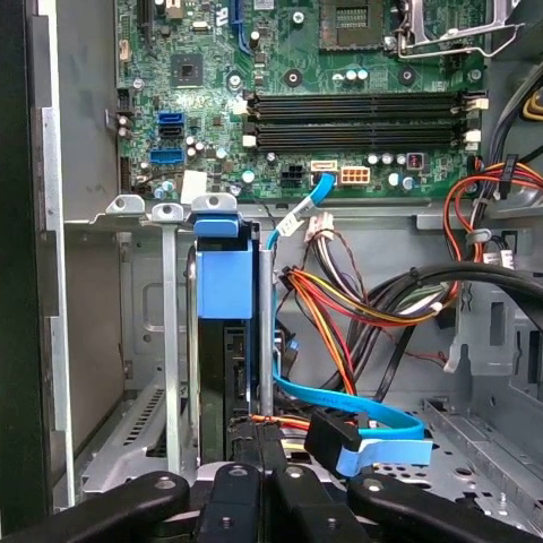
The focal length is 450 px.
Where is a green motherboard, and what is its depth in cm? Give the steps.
Position in the image: (261, 95)
Edge pixels: (119, 100), (464, 100)
Size in the image = 464 - 119 = 345 px
Physical size ~ 22.3 cm
Depth = focal length * physical size / size in the image = 450 * 22.3 / 345 = 29.1 cm
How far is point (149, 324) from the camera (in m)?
0.33
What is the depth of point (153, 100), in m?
0.30
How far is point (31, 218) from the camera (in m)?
0.16
